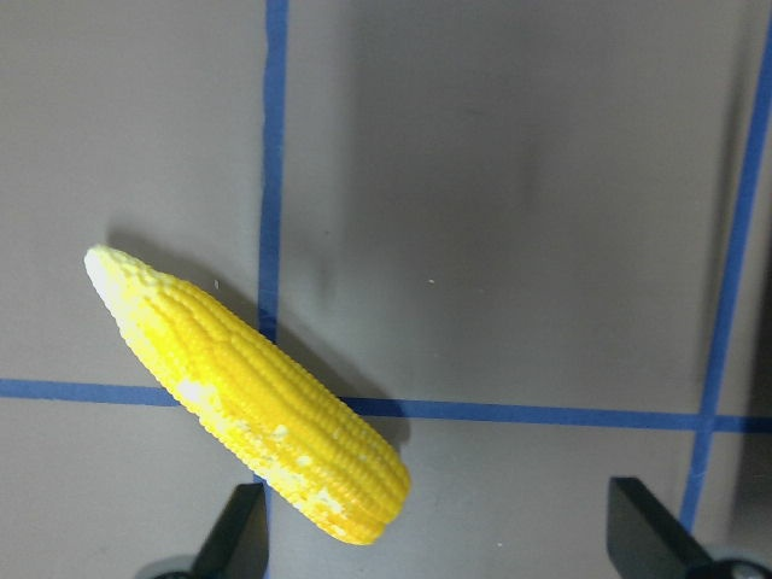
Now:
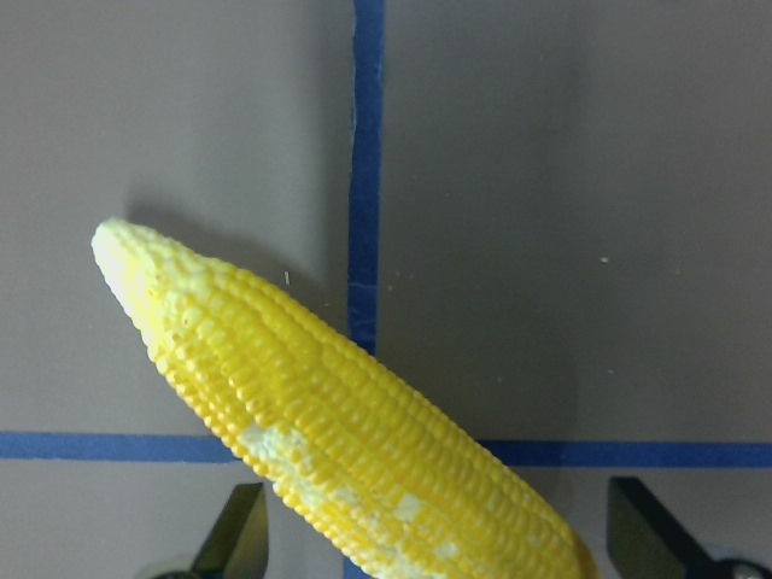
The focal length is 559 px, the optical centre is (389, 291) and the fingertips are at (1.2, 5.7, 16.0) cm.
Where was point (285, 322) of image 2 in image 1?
[208, 317]
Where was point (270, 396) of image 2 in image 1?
[196, 363]
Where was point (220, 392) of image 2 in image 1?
[164, 360]
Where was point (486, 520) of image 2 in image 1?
[331, 444]
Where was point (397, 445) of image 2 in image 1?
[276, 396]
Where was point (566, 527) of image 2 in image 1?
[390, 453]
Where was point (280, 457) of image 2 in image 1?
[202, 401]
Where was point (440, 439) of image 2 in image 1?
[307, 394]
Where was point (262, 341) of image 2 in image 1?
[192, 329]
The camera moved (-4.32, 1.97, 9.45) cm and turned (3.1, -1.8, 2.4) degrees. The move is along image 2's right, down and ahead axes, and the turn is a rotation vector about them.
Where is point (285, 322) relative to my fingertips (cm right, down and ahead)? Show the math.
In image 1: (208, 317)
Lens distortion: small
Corrected for the turn = (208, 317) rotated by (-3.1, 1.8, -2.4) degrees = (228, 354)
Disparity in x = 228 - 285 = -57 px
Pixels from centre = 228 - 389 = -161 px
Depth = (focal length · move right - pixels from centre · move ahead) / disparity = (559 · (-4.32) - (-161) · 9.45) / (-57) = (-2414.88 - (-1521.45)) / (-57) = -893.43 / (-57) = 15.7 cm
Right of the camera = (x - centre x) · depth / focal length = (285 - 389) · 15.7 / 559 = -2.9 cm
Down from the camera = (y - centre y) · depth / focal length = (322 - 291) · 15.7 / 559 = 0.9 cm
Offset = (right, down, depth) - fingertips = (-2.9, 0.9, 15.7) - (1.2, 5.7, 16.0) = (-4.1, -4.8, -0.3) cm
Would closing now pinch that exact spot? no
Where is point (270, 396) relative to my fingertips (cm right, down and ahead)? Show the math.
In image 1: (196, 363)
Lens distortion: small
Corrected for the turn = (196, 363) rotated by (-3.1, 1.8, -2.4) degrees = (218, 401)
Disparity in x = 218 - 270 = -52 px
Pixels from centre = 218 - 389 = -171 px
Depth = (focal length · move right - pixels from centre · move ahead) / disparity = (559 · (-4.32) - (-171) · 9.45) / (-52) = (-2414.88 - (-1615.95)) / (-52) = -798.93 / (-52) = 15.4 cm
Right of the camera = (x - centre x) · depth / focal length = (270 - 389) · 15.4 / 559 = -3.3 cm
Down from the camera = (y - centre y) · depth / focal length = (396 - 291) · 15.4 / 559 = 2.9 cm
Offset = (right, down, depth) - fingertips = (-3.3, 2.9, 15.4) - (1.2, 5.7, 16.0) = (-4.5, -2.8, -0.6) cm
Would closing now pinch that exact spot? no
